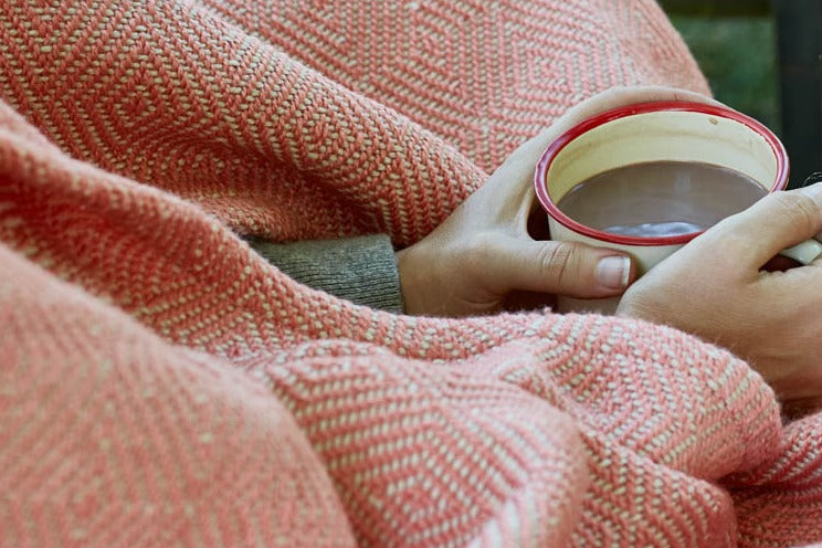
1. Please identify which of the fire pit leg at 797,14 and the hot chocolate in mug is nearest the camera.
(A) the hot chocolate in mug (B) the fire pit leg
(A)
